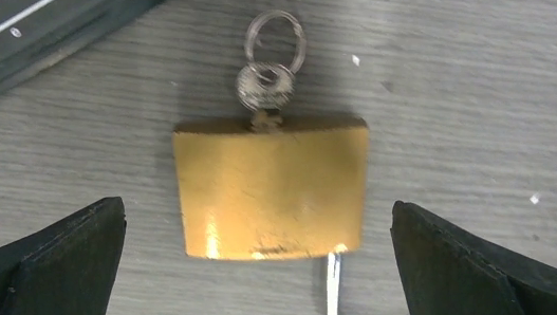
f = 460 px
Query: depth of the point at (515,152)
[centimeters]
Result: 17.7 cm
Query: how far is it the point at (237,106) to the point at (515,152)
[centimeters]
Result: 10.7 cm
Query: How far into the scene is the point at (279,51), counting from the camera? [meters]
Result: 0.156 m
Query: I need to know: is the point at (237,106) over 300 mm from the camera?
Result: no
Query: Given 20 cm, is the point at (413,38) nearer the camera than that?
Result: yes
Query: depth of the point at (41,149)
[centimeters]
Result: 16.5 cm
